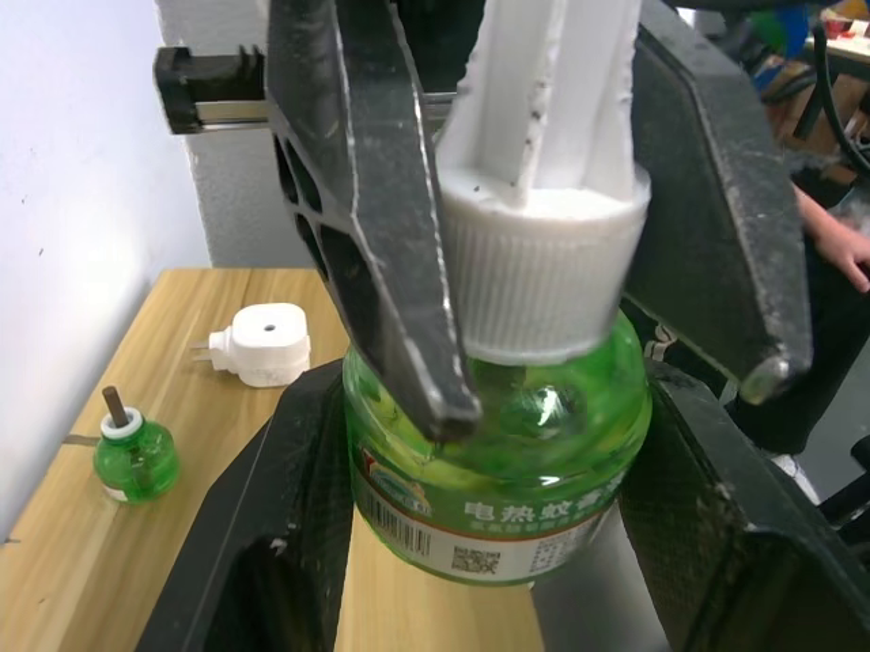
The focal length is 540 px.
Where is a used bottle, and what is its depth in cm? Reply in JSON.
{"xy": [135, 457], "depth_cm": 32.0}
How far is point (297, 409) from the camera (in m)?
0.07
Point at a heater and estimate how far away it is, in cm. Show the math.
Pixel: (267, 345)
Endpoints: (250, 306), (250, 386)
Apparent span = 386 - 306 = 80 px
Actual span ~ 6.2 cm
Depth = focal length * actual span / apparent span = 540 * 6.2 / 80 = 41.9 cm
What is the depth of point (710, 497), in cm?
6.0
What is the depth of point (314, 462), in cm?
6.3
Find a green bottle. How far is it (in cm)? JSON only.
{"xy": [496, 469], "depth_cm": 6.4}
